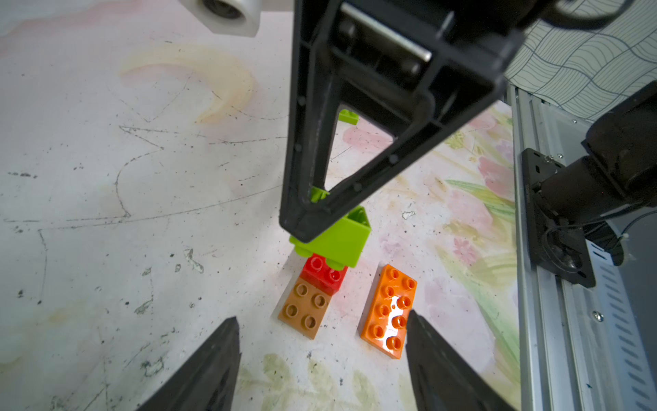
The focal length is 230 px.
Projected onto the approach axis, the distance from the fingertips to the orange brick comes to 2.9 inches.
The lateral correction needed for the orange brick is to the right.
